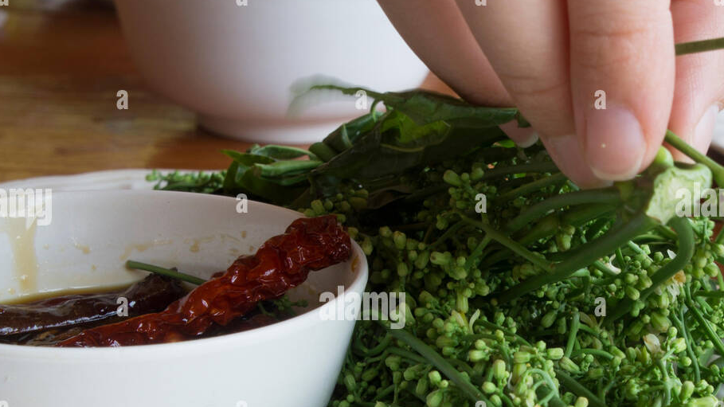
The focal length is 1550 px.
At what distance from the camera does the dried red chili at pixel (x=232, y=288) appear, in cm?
31.2 cm.

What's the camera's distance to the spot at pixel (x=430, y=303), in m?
0.297 m.

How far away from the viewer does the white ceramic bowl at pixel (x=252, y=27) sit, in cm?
46.3 cm.

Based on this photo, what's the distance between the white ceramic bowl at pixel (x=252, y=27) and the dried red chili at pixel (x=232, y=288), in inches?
6.8 in.

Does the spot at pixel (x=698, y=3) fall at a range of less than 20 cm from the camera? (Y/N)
N.

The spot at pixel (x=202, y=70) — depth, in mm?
476 mm.

